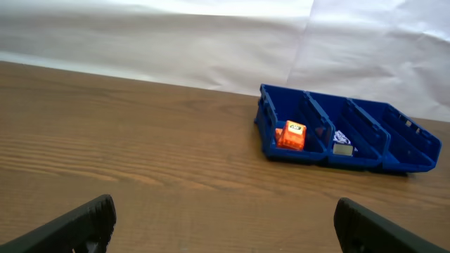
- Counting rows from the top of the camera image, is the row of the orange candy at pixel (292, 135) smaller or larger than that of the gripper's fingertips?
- Smaller
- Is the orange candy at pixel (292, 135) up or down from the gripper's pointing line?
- Down
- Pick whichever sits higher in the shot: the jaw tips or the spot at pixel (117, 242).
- The jaw tips
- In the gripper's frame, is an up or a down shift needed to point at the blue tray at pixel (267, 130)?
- Down
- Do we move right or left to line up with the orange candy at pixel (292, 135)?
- Right
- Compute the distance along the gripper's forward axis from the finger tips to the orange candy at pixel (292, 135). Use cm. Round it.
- Around 28 cm
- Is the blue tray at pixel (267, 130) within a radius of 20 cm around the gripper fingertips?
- No
